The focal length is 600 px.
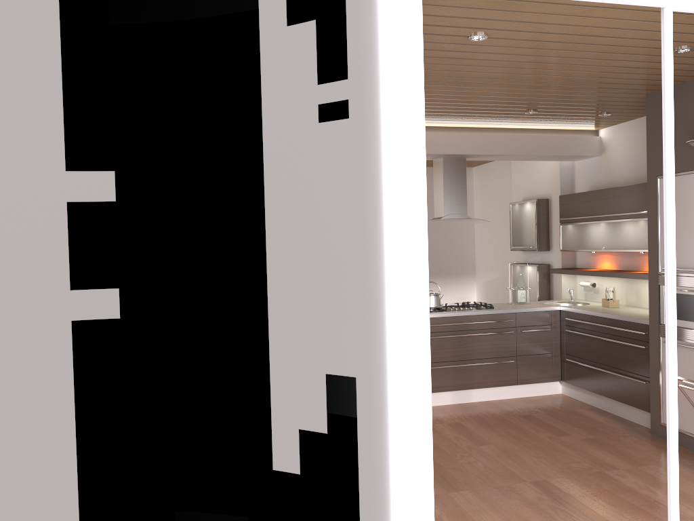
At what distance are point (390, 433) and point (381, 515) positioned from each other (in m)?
0.28

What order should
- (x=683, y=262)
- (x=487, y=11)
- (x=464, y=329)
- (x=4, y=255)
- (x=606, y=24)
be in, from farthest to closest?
(x=464, y=329), (x=683, y=262), (x=606, y=24), (x=487, y=11), (x=4, y=255)

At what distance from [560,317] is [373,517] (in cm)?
449

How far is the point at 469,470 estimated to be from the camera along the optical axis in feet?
13.6

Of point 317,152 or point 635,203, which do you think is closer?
point 317,152

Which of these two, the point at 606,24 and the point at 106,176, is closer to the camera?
the point at 106,176

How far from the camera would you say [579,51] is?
360 cm

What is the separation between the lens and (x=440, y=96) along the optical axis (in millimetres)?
4625

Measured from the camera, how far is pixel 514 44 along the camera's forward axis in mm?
3442

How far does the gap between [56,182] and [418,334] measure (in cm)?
127

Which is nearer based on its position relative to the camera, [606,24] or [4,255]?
[4,255]

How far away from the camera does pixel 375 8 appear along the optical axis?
6.67 feet

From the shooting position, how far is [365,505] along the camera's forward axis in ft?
6.74

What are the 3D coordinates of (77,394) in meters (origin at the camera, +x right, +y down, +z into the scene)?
(-0.82, 0.41, 1.83)

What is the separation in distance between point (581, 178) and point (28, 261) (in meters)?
5.96

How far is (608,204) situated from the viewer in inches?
223

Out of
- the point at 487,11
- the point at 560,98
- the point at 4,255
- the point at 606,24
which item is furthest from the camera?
the point at 560,98

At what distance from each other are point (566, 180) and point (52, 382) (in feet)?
19.8

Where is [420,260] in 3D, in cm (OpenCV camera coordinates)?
(26, 0, 212)

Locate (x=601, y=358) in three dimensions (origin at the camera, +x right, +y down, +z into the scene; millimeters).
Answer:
(2306, 887, 5446)

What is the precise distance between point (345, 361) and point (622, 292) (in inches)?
189

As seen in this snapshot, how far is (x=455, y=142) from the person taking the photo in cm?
582

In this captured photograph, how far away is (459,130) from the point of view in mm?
5863
